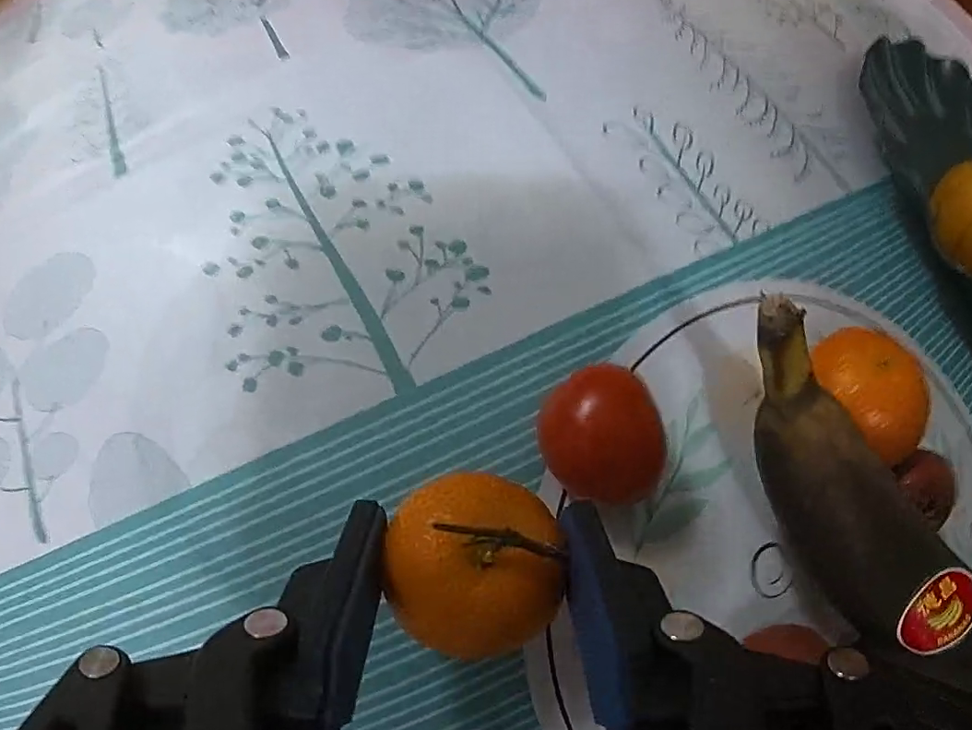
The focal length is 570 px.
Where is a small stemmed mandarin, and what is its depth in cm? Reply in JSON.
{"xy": [472, 566], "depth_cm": 10.0}
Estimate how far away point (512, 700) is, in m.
0.13
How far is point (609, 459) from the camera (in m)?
0.13
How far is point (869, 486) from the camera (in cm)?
10.1
